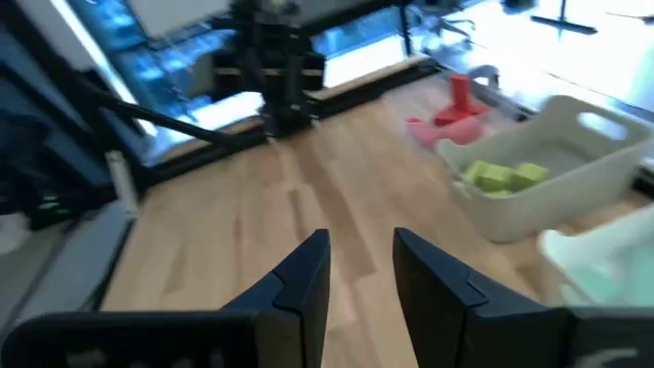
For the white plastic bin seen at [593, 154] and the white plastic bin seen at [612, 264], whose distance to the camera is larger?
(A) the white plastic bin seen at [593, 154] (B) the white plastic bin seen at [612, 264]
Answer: (A) the white plastic bin seen at [593, 154]
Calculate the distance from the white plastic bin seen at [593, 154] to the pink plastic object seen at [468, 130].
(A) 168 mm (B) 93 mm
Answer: (A) 168 mm
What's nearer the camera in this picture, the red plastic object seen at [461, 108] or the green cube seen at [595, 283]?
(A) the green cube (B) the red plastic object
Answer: (A) the green cube
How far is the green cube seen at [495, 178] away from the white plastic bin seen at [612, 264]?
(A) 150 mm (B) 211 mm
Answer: (A) 150 mm
